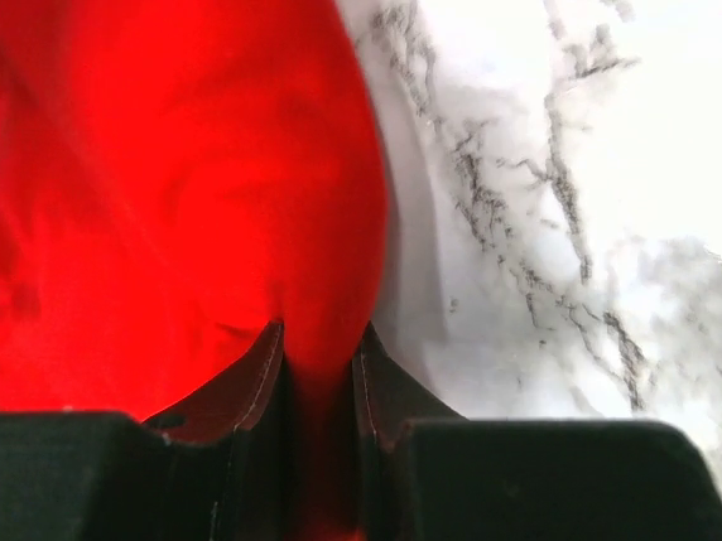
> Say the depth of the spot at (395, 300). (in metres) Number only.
0.151
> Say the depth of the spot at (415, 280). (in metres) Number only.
0.146
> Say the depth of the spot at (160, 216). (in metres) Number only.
0.148
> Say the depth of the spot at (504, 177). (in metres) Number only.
0.127
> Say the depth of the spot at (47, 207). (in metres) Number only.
0.177
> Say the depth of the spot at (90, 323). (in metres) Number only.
0.187
